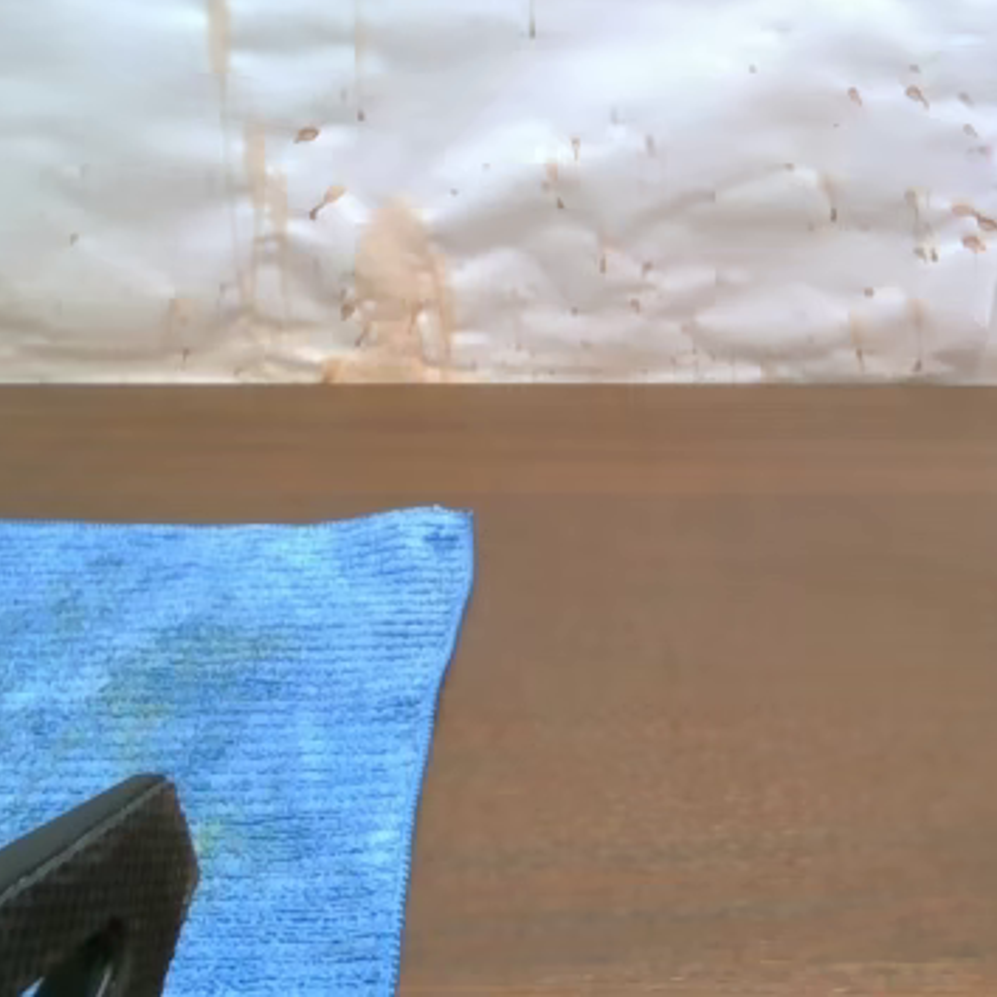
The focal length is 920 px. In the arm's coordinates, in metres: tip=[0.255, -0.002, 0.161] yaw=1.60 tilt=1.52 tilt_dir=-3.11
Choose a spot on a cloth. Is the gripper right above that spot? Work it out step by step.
Cloth: pixel (21, 660)
Going straight down, the gripper lands: below the image
Offset right in the image ≈ -0.247 m
Offset up in the image ≈ 0.203 m
Image right, in the arm's axes = (cos(yaw), sin(yaw)) = (cos(1.60), sin(1.60)) = (-0.029, 1.000)
Image up, in the arm's axes = (-sin(yaw), cos(yaw)) = (-1.000, -0.029)
Move = offset right × image right + offset up × image up = -0.247 × (-0.029, 1.000) + 0.203 × (-1.000, -0.029) = (-0.196, -0.253) m
New position = tip + move = (0.255, -0.002) + (-0.196, -0.253) = (0.059, -0.255) m
Distance to move = √((-0.196)² + (-0.253)²) = 0.320 m
Lined up (within 0.02 m)? 0.320 ≥ 0.02, so no
